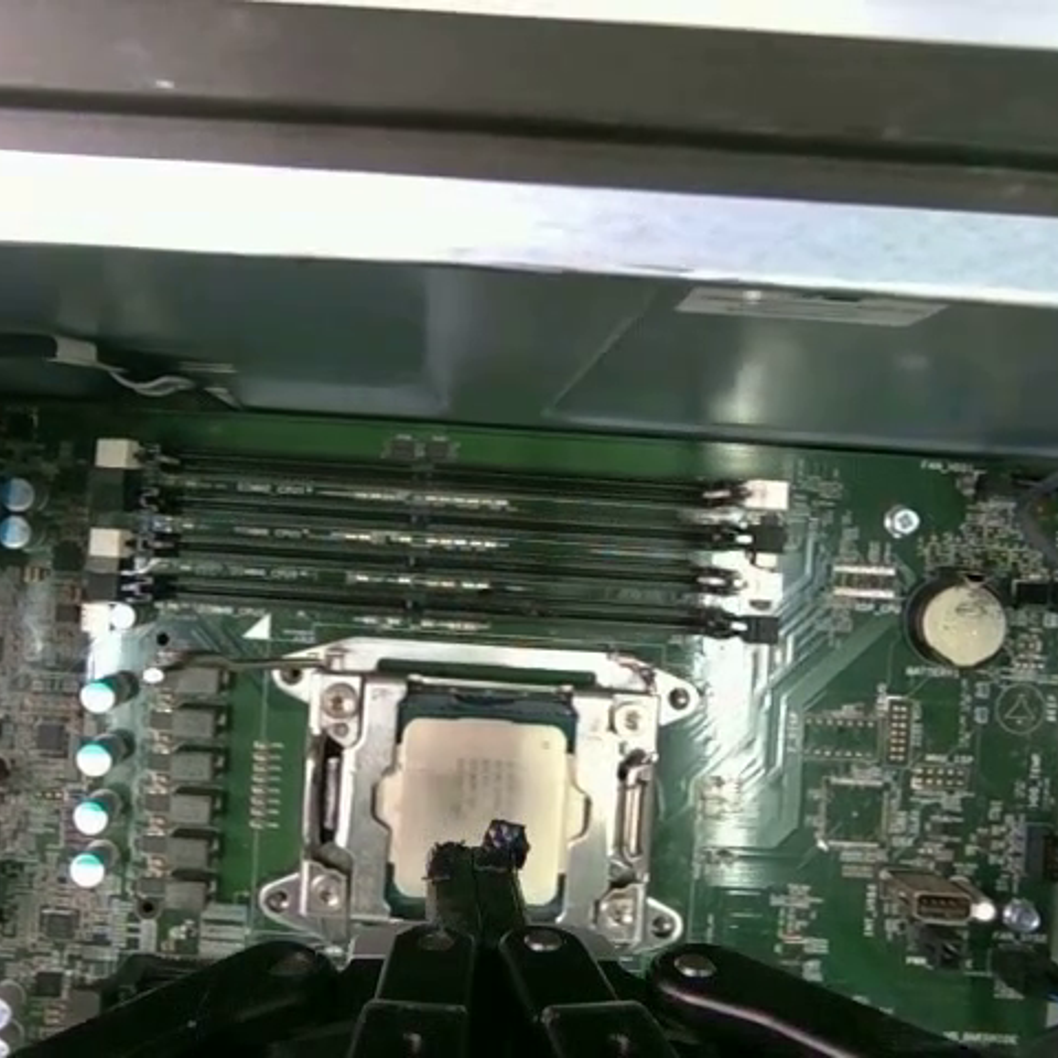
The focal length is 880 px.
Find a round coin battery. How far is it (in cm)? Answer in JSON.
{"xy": [951, 620], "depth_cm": 20.9}
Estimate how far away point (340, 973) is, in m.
0.108
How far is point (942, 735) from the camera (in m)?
0.215
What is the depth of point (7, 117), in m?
0.065
